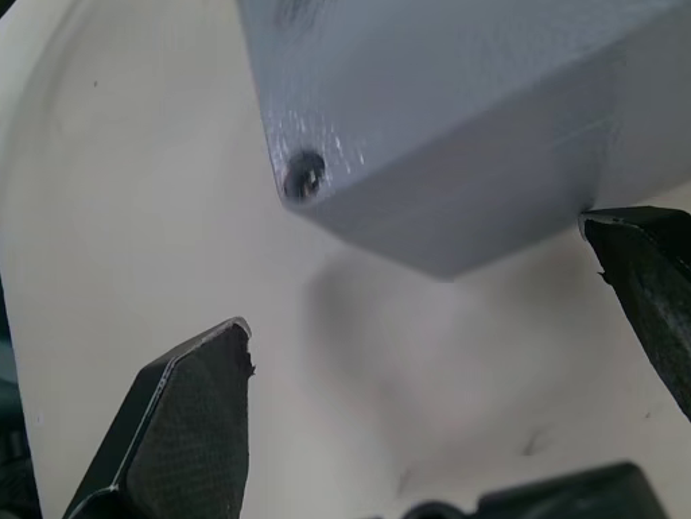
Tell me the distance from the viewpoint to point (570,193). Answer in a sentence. The distance between the camera and point (570,193) comes out to 88 mm.
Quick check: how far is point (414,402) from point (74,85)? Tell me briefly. The Euclidean distance from point (414,402) to point (74,85) measures 170 mm.
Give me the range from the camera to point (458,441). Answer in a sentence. The estimated depth of point (458,441) from the camera is 101 mm.
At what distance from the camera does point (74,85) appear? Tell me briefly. Looking through the camera, point (74,85) is about 195 mm away.
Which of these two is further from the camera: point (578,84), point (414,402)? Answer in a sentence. Between point (578,84) and point (414,402), the more distant from the lens is point (414,402).
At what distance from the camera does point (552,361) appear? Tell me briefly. Point (552,361) is at a depth of 97 mm.
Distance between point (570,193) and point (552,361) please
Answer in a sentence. The segment joining point (570,193) and point (552,361) has a length of 31 mm.
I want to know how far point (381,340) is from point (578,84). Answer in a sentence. The vector from point (381,340) to point (578,84) has a length of 68 mm.
